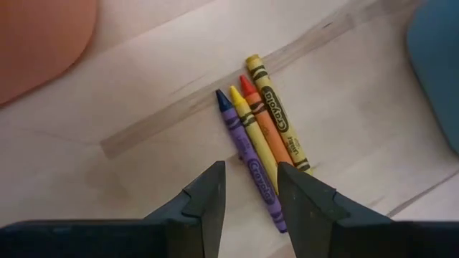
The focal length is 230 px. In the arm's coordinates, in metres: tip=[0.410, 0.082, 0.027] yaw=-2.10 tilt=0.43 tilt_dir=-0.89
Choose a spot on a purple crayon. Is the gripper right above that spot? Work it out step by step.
Purple crayon: pixel (239, 136)
Spot straight below the gripper: (240, 165)
Offset right in the picture ≈ -0.001 m
Offset up in the picture ≈ 0.018 m
Picture right, in the arm's axes = (cos(yaw), sin(yaw)) = (cos(-2.10), sin(-2.10)) = (-0.505, -0.863)
Picture up, in the arm's axes = (-sin(yaw), cos(yaw)) = (0.863, -0.505)
Move = offset right · picture right + offset up · picture up = -0.001 · (-0.505, -0.863) + 0.018 · (0.863, -0.505) = (0.016, -0.008) m
Target = tip + move = (0.410, 0.082) + (0.016, -0.008) = (0.426, 0.074) m
Length of the move = √(0.016² + (-0.008)²) = 0.018 m
Lined up (within 0.02 m)? 0.018 < 0.02, so yes
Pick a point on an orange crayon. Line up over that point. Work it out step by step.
Orange crayon: pixel (252, 97)
Spot straight below the gripper: (240, 165)
Offset right in the picture ≈ 0.006 m
Offset up in the picture ≈ 0.041 m
Picture right, in the arm's axes = (cos(yaw), sin(yaw)) = (cos(-2.10), sin(-2.10)) = (-0.505, -0.863)
Picture up, in the arm's axes = (-sin(yaw), cos(yaw)) = (0.863, -0.505)
Move = offset right · picture right + offset up · picture up = 0.006 · (-0.505, -0.863) + 0.041 · (0.863, -0.505) = (0.032, -0.026) m
Target = tip + move = (0.410, 0.082) + (0.032, -0.026) = (0.442, 0.056) m
Length of the move = √(0.032² + (-0.026)²) = 0.041 m
Lined up before moving (within 0.02 m)? 0.041 ≥ 0.02, so no
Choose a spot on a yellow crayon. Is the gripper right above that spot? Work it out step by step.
Yellow crayon: pixel (254, 61)
Spot straight below the gripper: (240, 165)
Offset right in the picture ≈ 0.007 m
Offset up in the picture ≈ 0.061 m
Picture right, in the arm's axes = (cos(yaw), sin(yaw)) = (cos(-2.10), sin(-2.10)) = (-0.505, -0.863)
Picture up, in the arm's axes = (-sin(yaw), cos(yaw)) = (0.863, -0.505)
Move = offset right · picture right + offset up · picture up = 0.007 · (-0.505, -0.863) + 0.061 · (0.863, -0.505) = (0.049, -0.037) m
Target = tip + move = (0.410, 0.082) + (0.049, -0.037) = (0.459, 0.045) m
Length of the move = √(0.049² + (-0.037)²) = 0.061 m
Lined up (within 0.02 m)? 0.061 ≥ 0.02, so no
